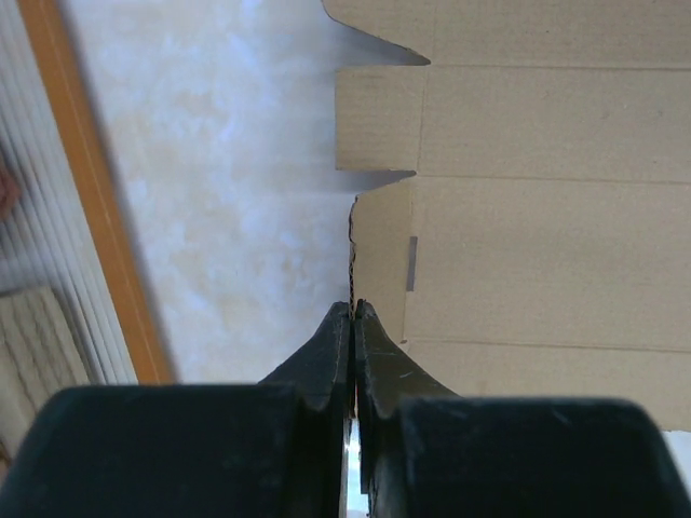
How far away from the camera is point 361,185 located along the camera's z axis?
0.246 m

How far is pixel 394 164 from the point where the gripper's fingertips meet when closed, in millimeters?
80

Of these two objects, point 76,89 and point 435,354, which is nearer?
point 435,354

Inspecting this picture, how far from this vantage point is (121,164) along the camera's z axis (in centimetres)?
27.6

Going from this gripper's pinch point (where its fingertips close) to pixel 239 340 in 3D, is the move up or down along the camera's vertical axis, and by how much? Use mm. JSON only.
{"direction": "down", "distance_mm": 36}

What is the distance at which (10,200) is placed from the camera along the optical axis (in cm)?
26.9

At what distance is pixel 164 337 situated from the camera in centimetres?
30.0

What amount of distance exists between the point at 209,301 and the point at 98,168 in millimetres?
107

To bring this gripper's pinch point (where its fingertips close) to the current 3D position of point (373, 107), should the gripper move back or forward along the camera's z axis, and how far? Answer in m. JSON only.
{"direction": "forward", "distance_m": 0.038}

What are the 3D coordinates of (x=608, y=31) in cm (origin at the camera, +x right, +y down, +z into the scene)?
(11.5, -10.1, 18.6)

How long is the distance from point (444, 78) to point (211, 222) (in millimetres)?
167

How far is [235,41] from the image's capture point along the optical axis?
24.3cm

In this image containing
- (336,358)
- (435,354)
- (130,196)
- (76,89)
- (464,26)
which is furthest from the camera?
(130,196)

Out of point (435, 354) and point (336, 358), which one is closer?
point (336, 358)

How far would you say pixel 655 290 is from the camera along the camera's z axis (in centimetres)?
21.5

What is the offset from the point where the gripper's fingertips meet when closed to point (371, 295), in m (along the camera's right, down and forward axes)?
(0.008, -0.003, 0.039)

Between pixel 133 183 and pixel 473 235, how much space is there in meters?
0.219

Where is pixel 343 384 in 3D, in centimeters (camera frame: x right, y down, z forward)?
(-0.1, 2.4, 8.0)

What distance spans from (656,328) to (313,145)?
212 millimetres

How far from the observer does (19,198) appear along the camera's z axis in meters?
0.298

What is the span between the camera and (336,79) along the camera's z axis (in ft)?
0.594

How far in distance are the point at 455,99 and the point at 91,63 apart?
0.756 feet

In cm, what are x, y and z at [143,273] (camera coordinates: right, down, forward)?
(-14.4, 1.0, 29.1)

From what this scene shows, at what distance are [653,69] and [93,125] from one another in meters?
0.304

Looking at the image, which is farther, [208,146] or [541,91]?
[208,146]

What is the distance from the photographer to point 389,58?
227 mm

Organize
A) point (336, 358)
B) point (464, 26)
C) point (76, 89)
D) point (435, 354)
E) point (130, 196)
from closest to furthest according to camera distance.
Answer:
point (336, 358), point (464, 26), point (435, 354), point (76, 89), point (130, 196)
